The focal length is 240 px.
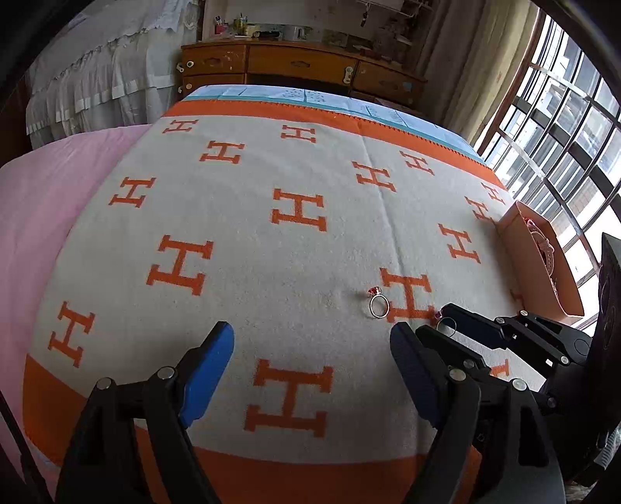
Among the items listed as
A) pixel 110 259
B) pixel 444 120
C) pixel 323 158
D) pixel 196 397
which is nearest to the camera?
pixel 196 397

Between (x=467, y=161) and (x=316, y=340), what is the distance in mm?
457

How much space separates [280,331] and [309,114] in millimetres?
332

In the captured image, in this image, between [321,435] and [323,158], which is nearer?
[321,435]

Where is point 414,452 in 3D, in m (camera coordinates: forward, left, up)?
(0.106, -0.068, -0.122)

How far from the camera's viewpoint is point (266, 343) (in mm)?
136

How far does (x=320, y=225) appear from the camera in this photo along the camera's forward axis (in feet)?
0.640

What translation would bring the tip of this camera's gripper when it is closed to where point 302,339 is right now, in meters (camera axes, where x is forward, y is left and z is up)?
(0.011, 0.004, -0.012)

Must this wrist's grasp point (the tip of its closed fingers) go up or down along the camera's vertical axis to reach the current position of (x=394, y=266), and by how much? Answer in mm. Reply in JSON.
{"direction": "up", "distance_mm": 32}

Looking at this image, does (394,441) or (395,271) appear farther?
(395,271)

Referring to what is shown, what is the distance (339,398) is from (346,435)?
0.96 inches

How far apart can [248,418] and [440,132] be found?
61.1 centimetres

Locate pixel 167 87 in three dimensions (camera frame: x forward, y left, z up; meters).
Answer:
(0.803, 0.724, 0.898)

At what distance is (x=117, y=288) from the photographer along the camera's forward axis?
0.438 ft

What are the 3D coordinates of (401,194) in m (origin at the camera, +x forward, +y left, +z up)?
(0.243, -0.103, 0.076)

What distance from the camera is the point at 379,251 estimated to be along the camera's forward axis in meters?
0.191

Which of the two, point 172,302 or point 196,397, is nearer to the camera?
point 196,397

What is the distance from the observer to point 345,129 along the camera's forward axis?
12.33 inches

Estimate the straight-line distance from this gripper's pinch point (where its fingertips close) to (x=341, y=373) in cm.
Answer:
3.8

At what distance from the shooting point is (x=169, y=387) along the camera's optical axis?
2.52 inches

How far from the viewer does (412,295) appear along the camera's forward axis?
0.172 metres

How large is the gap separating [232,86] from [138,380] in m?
0.535

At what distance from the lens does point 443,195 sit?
0.264 metres

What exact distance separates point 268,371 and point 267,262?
0.247 feet

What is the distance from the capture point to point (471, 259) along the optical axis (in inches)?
8.21

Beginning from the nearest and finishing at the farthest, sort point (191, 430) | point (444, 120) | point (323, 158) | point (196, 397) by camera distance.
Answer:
point (196, 397) < point (191, 430) < point (323, 158) < point (444, 120)

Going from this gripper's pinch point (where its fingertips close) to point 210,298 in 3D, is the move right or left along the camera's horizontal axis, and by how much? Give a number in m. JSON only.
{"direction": "left", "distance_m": 0.064}
